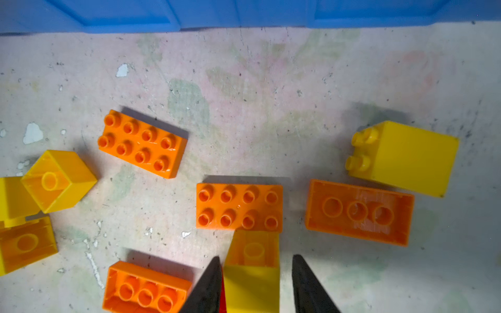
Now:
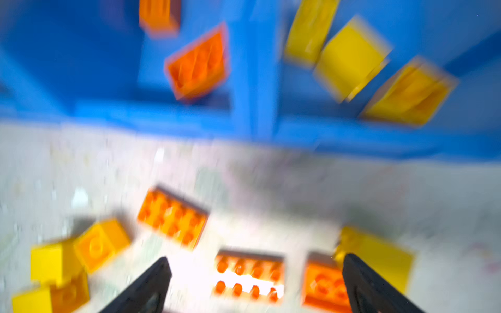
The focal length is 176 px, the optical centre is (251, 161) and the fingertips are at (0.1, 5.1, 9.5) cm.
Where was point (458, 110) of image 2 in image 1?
out of view
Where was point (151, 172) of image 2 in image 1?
[114, 92]
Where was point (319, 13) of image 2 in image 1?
out of view
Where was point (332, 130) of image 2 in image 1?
out of view
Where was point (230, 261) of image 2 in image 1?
[215, 187]
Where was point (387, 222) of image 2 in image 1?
[414, 121]
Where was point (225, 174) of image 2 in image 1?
[205, 84]
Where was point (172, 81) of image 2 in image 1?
out of view
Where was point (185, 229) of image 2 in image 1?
[158, 154]
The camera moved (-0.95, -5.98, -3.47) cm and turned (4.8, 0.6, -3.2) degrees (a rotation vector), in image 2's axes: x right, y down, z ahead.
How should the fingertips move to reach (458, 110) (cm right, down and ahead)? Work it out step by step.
In image 1: out of view, so can't triangulate
Estimated depth ≈ 12.1 cm
Right of the camera ≈ 14.2 cm
Down from the camera ≈ -3.3 cm
Offset = (right, down, depth) - fingertips = (14.2, -3.3, 12.1) - (0.1, 5.1, 9.5) = (14.1, -8.4, 2.6) cm
Would the fingertips close on that exact spot? no
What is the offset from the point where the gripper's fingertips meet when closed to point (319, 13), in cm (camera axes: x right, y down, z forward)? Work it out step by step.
In image 1: out of view, so can't triangulate
Estimated depth ≈ 15.6 cm
Right of the camera ≈ 6.0 cm
Down from the camera ≈ -12.2 cm
Offset = (right, down, depth) - fingertips = (6.0, -12.2, 15.6) - (0.1, 5.1, 9.5) = (5.9, -17.3, 6.1) cm
Would the fingertips close on that exact spot? no
